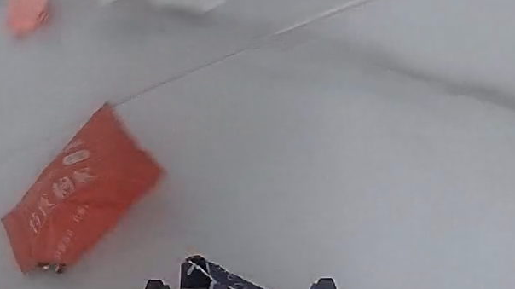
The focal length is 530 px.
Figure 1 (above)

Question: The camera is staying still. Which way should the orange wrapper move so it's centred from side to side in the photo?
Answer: right

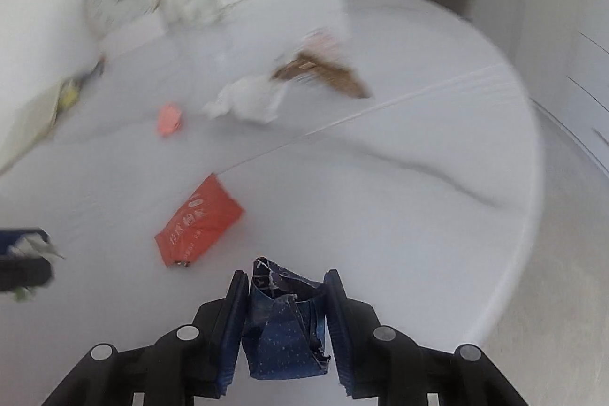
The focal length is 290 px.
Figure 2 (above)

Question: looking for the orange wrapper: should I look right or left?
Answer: left

